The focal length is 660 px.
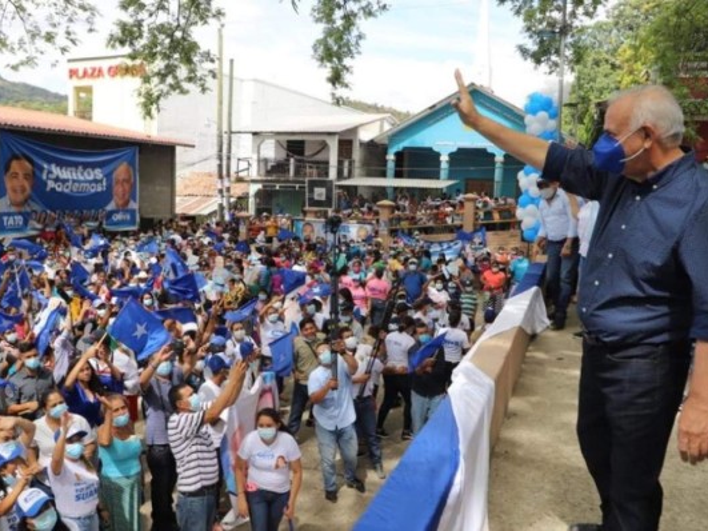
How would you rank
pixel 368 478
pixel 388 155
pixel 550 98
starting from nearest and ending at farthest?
1. pixel 368 478
2. pixel 550 98
3. pixel 388 155

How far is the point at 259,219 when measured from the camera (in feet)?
83.2

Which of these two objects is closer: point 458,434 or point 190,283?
point 458,434

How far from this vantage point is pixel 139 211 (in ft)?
89.1

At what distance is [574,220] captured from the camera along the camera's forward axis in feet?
22.3

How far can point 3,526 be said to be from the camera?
413cm

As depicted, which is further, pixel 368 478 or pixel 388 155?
pixel 388 155

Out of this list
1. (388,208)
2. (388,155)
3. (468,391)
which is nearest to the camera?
(468,391)

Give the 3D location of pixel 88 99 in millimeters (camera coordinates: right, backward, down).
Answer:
(-16344, -41111, -10233)

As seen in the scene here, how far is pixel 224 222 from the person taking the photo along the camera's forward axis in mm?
24414

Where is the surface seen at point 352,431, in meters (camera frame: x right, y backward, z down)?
(-0.01, -6.94, 1.74)

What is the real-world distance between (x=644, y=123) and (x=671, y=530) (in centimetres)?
209

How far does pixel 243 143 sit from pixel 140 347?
36455 millimetres

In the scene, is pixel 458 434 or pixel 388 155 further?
pixel 388 155

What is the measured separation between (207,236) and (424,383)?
13550 mm

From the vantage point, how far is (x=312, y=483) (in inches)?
280

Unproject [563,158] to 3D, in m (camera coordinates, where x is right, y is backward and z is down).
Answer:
(0.72, -2.26, -0.37)

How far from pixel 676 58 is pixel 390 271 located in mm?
6871

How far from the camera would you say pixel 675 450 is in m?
3.77

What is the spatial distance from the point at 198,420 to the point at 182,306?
425 cm

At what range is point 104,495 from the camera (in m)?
5.31

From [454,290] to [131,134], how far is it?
18.2 m

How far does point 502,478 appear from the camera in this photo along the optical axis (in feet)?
11.9
